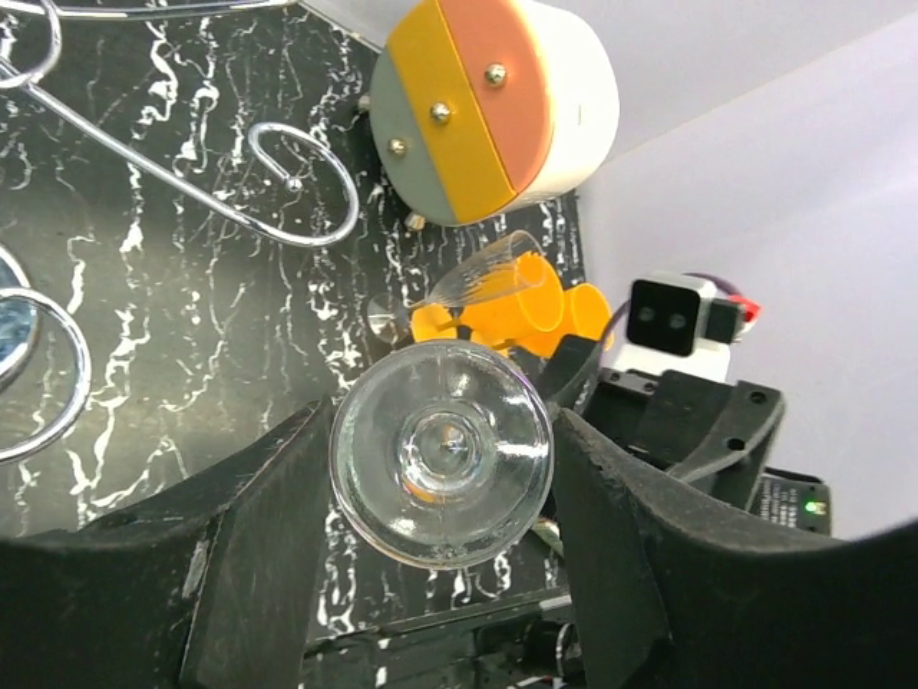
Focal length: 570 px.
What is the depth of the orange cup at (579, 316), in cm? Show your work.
Real size: about 10.2 cm
Edges: (541, 355), (602, 295)
Apparent size = sqrt((602 - 541)^2 + (355 - 295)^2) = 86 px
Distance from the camera = focal length * real size / apparent size = 570 * 10.2 / 86 = 67.6 cm
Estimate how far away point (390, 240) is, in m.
0.685
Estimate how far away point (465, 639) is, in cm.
62.8
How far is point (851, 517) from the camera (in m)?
0.708
